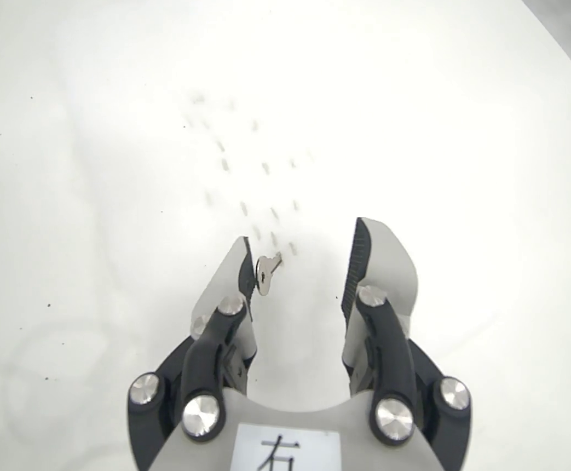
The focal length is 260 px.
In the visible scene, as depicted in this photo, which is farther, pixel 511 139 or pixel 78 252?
pixel 511 139

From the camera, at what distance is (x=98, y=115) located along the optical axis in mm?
164

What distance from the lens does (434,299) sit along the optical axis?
0.506 ft

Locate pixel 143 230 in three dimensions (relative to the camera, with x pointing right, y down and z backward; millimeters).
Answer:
(-82, -3, -150)

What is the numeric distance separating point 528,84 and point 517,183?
0.336 ft

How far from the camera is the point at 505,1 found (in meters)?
0.23

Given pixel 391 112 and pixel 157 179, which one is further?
pixel 391 112

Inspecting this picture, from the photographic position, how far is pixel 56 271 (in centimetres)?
14.3

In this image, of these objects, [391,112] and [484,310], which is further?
[391,112]

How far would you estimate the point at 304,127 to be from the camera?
17.1 cm

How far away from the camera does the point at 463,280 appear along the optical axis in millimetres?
159

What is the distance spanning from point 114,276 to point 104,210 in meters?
0.04

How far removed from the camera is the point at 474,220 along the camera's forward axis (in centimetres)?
16.9

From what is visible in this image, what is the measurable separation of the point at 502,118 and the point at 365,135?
11.8 cm

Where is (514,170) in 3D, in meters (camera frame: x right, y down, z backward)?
(0.170, -0.049, -0.182)

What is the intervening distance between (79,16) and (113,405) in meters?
0.27

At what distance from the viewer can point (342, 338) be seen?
0.474 feet

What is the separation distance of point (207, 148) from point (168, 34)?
0.10 m

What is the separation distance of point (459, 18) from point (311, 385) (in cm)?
31.4

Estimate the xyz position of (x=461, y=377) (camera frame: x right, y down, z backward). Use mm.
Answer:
(106, 85, -146)

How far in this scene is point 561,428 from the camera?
14.4 cm
